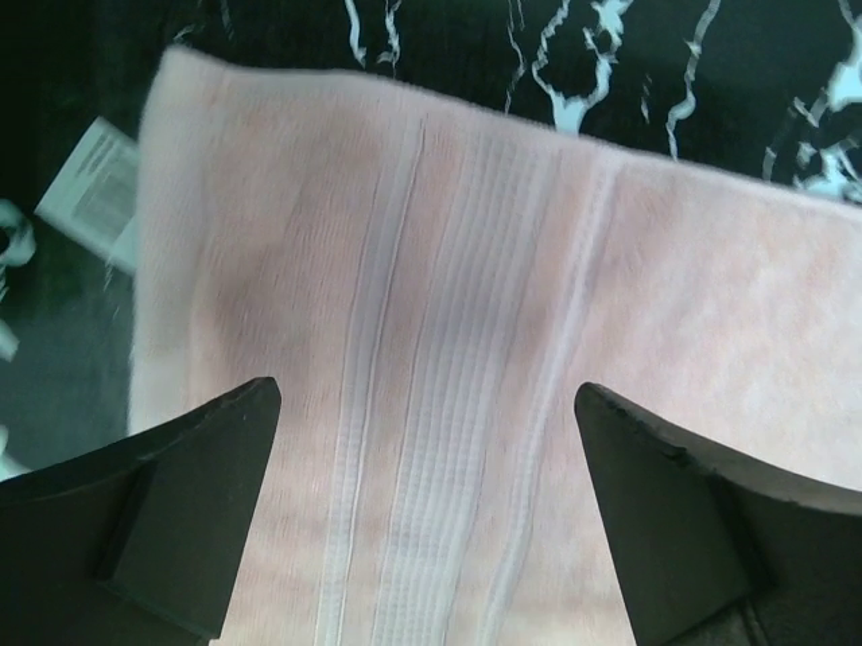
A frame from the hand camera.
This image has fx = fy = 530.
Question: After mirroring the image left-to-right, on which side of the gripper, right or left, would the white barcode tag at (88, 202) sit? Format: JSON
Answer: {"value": "right"}

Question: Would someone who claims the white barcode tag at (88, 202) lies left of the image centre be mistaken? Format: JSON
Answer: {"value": "no"}

